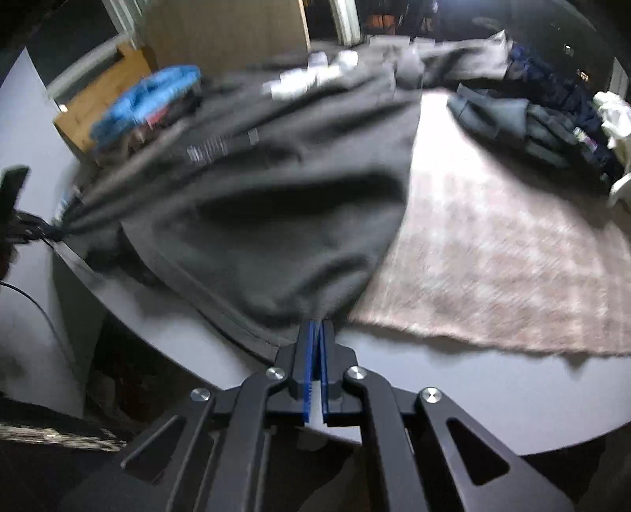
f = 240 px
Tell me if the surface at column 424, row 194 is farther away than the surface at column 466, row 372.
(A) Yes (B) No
(A) Yes
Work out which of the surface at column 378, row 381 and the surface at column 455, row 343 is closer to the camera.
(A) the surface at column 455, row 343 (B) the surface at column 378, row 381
(B) the surface at column 378, row 381
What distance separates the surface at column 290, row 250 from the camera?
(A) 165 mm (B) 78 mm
(A) 165 mm
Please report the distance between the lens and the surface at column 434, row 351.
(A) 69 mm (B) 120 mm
(B) 120 mm
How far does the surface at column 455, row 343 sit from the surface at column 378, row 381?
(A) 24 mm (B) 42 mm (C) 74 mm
(C) 74 mm
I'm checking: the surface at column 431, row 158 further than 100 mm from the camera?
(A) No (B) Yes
(B) Yes
